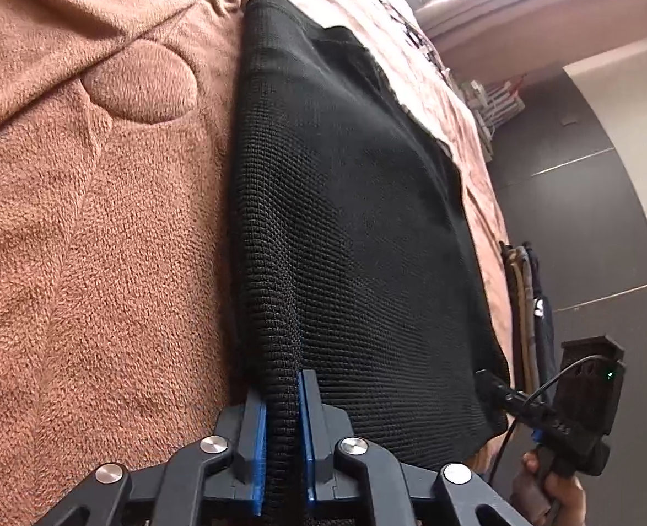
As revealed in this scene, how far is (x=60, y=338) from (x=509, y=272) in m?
0.695

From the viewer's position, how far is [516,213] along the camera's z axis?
1.532 m

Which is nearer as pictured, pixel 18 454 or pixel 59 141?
pixel 18 454

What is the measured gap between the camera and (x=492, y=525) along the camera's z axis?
0.161 feet

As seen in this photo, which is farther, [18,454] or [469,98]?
[469,98]

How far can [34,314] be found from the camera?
6.1cm

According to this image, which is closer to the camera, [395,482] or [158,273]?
[395,482]

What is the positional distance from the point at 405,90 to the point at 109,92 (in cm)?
43.8

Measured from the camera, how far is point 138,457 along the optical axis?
0.231 ft

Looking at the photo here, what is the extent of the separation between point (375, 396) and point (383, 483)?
75 millimetres

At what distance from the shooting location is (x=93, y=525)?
37 mm

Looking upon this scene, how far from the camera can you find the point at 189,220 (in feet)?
0.356

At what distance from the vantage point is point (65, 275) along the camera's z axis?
71 millimetres

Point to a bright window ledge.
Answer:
[524,1]

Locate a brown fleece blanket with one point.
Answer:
(29, 238)

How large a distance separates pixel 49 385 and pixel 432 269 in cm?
20.6

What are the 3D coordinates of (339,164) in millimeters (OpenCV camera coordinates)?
(8, -47, 159)

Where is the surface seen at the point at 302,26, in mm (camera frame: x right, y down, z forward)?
(-9, -172, 203)

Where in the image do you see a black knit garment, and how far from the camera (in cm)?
(360, 238), 15.7 cm

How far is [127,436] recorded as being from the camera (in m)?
0.070
